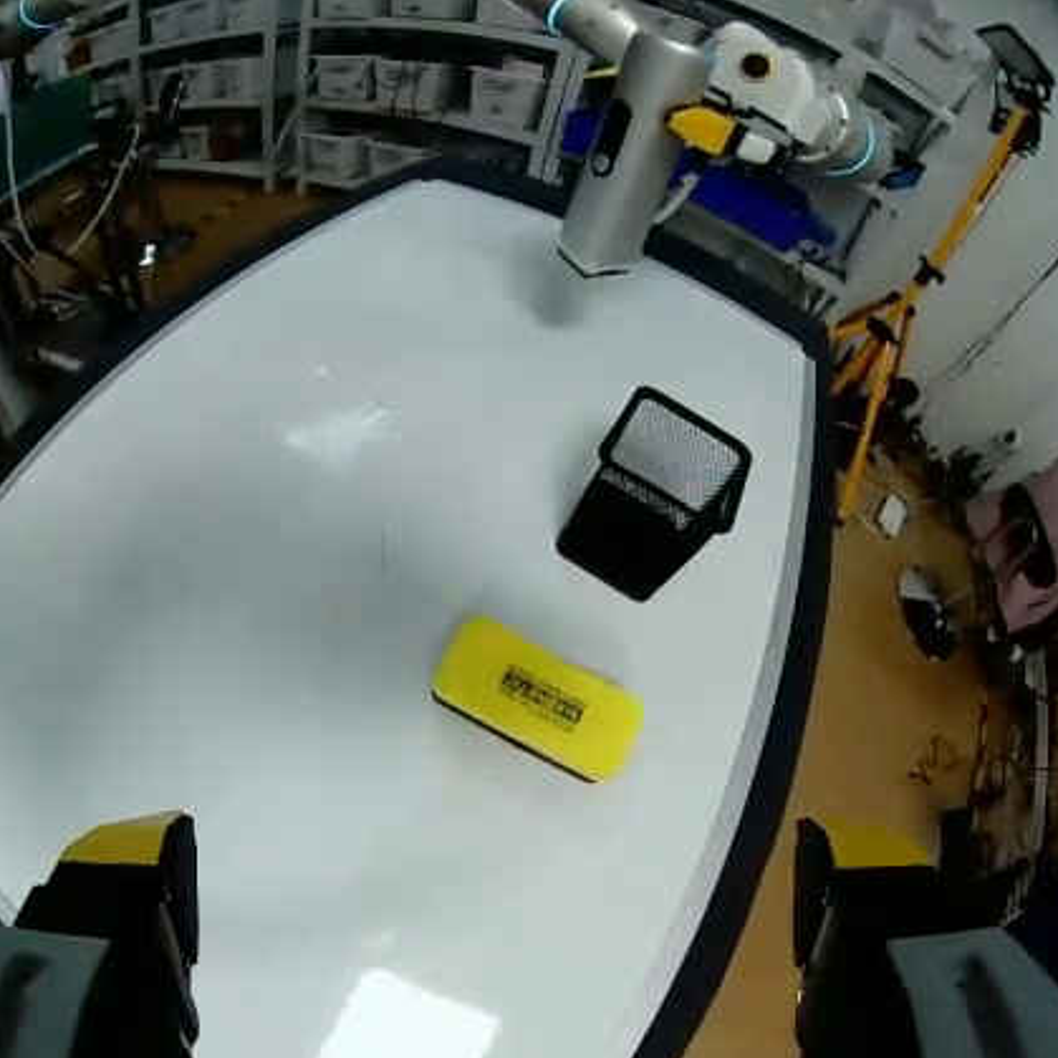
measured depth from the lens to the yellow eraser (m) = 0.273
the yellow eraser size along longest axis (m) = 0.111
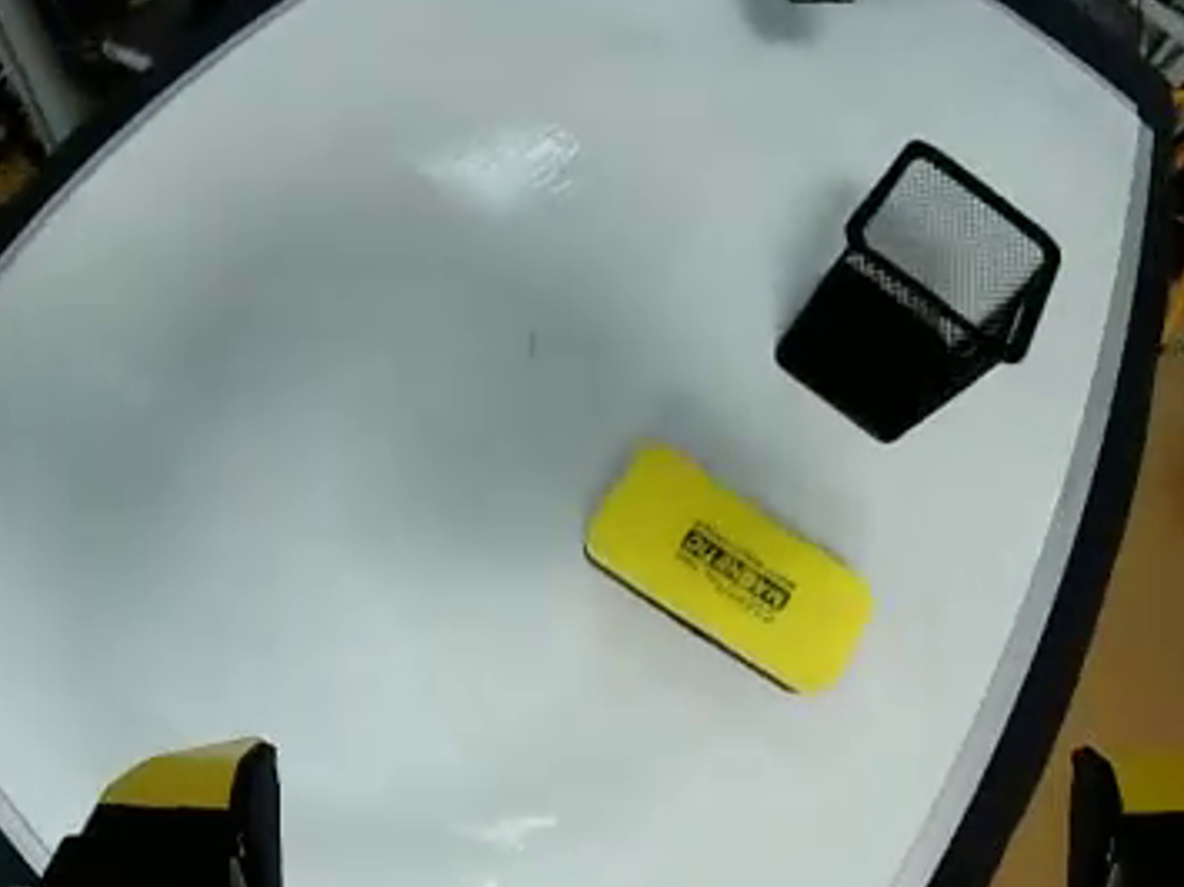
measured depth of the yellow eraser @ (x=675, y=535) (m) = 0.262
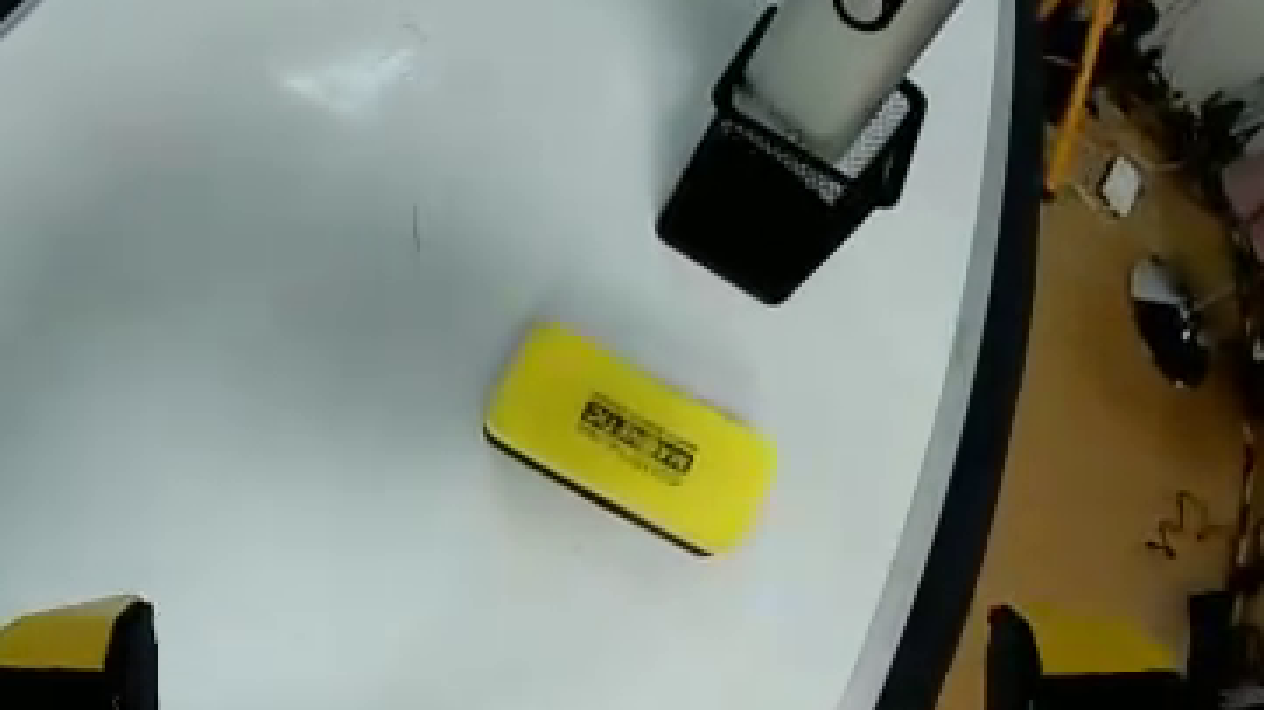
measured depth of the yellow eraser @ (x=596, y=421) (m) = 0.276
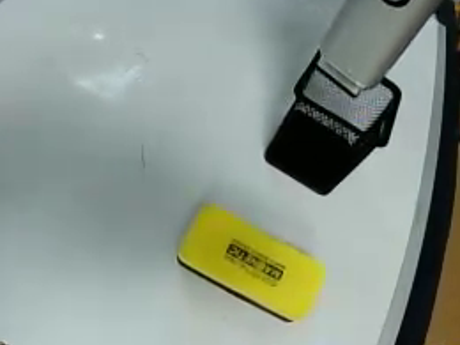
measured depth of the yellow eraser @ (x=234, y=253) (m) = 0.276
